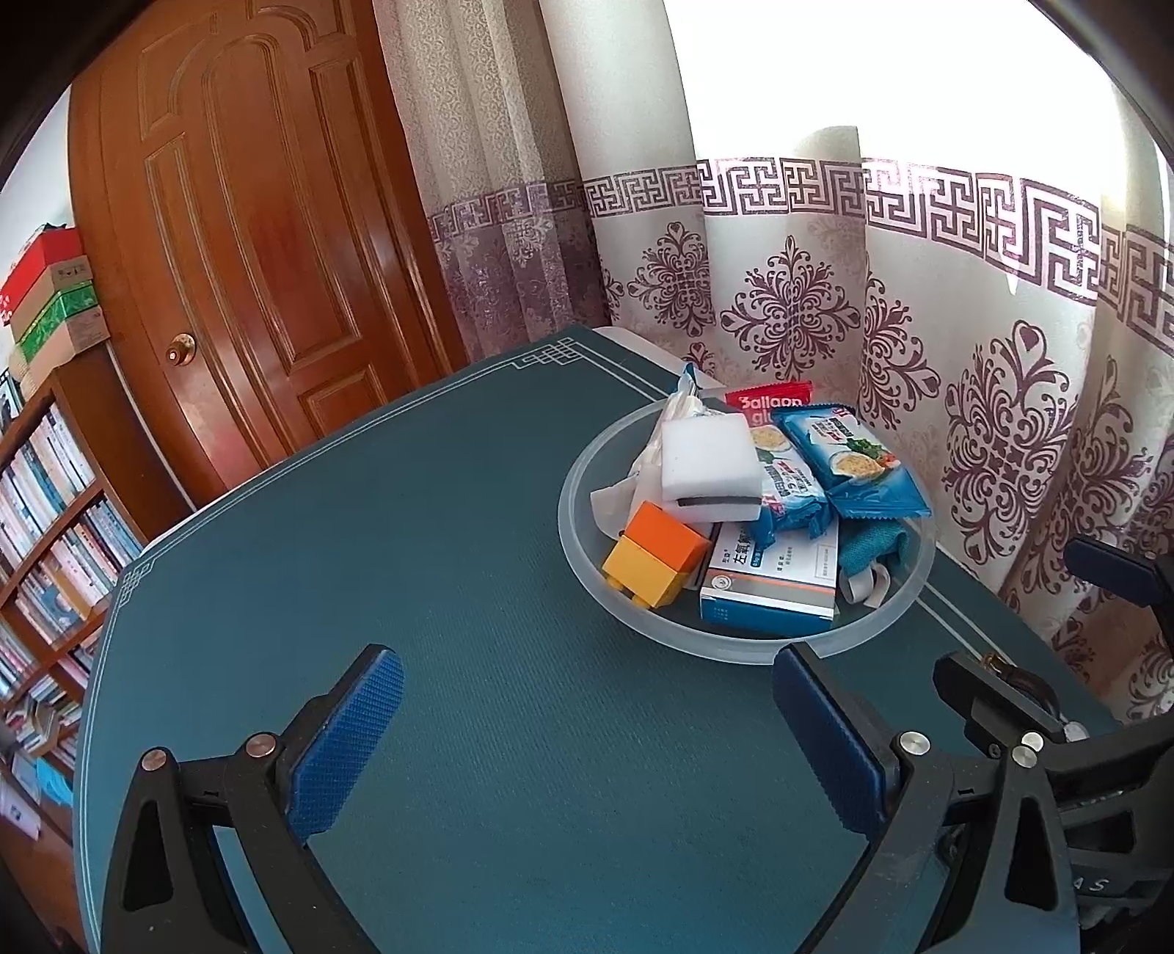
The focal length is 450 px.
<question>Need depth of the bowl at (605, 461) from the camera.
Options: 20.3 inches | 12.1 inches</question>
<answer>12.1 inches</answer>
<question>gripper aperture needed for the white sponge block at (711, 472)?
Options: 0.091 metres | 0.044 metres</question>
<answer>0.044 metres</answer>
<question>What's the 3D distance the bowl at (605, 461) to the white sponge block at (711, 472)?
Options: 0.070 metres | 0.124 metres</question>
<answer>0.124 metres</answer>
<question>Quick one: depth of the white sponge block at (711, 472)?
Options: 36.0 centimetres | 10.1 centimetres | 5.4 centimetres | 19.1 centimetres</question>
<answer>19.1 centimetres</answer>
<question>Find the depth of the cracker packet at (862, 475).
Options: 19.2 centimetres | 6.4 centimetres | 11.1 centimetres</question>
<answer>19.2 centimetres</answer>
